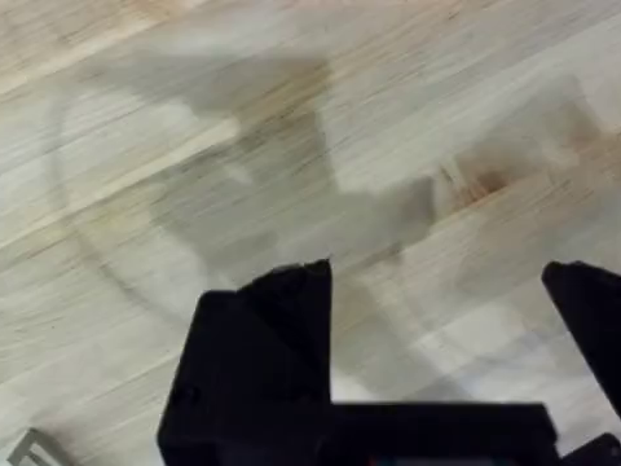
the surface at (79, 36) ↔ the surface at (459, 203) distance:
31.7 cm
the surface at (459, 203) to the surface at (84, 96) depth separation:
5.4 cm
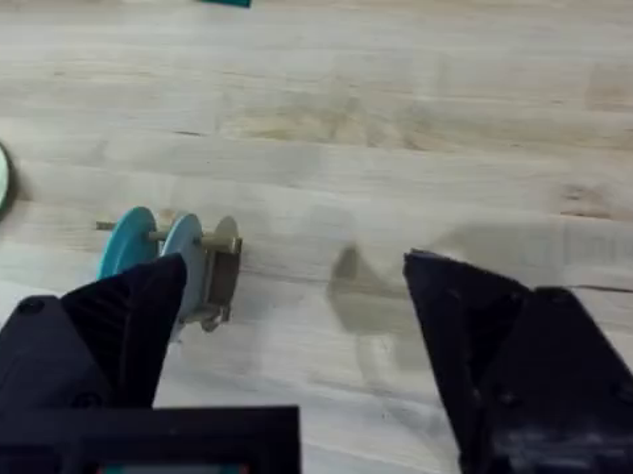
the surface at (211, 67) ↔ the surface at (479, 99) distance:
26.2 cm
